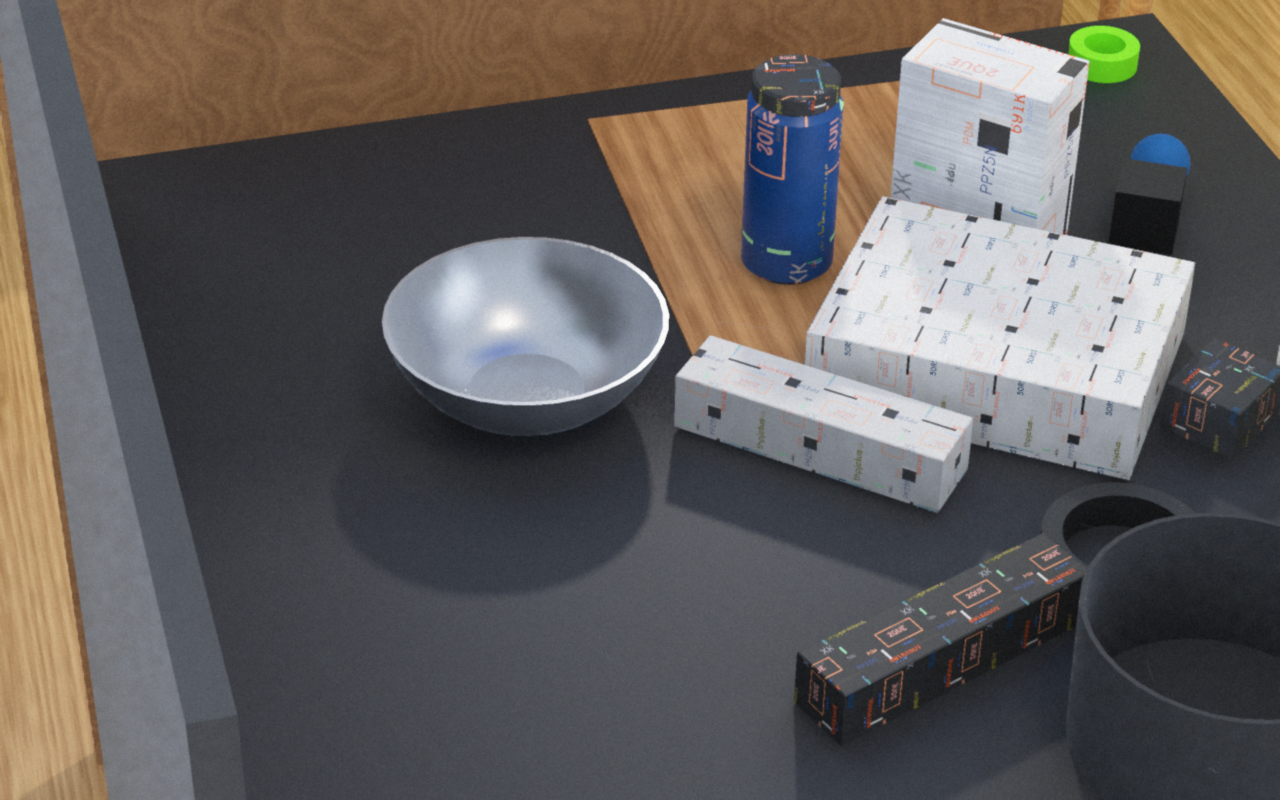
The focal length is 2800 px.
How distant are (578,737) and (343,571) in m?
0.20

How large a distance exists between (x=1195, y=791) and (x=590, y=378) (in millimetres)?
519

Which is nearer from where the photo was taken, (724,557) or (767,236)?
(724,557)

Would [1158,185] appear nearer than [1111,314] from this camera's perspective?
No

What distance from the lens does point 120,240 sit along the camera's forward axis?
1.95 metres

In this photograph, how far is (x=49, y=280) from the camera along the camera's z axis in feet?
5.72

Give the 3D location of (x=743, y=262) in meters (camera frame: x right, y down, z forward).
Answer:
(0.071, -0.094, 1.920)

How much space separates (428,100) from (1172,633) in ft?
2.98

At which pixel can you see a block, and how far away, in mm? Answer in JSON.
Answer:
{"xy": [1147, 206], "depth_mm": 1933}

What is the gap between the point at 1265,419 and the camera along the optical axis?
1791mm

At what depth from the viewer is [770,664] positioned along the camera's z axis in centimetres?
161.5

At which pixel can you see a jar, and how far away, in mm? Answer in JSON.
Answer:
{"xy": [791, 169], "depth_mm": 1848}

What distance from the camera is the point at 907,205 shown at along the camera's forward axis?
6.186 feet

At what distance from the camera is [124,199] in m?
1.99

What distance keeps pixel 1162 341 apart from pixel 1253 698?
271mm

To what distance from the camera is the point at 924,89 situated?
1861 millimetres

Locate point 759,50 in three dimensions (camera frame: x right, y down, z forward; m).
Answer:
(0.101, -0.294, 2.356)

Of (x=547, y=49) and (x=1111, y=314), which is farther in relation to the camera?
(x=547, y=49)

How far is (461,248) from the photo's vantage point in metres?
1.84
